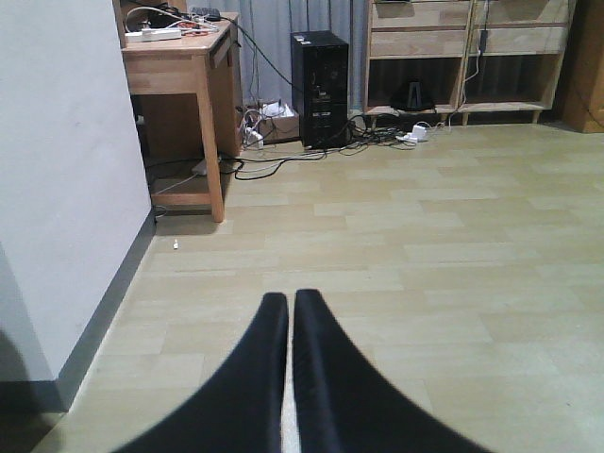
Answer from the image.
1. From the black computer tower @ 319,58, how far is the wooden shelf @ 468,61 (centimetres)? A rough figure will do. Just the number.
101
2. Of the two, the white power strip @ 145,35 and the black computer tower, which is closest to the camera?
white power strip
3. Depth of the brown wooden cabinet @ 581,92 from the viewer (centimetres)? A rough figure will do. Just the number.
284
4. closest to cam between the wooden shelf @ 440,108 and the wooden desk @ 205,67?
wooden desk
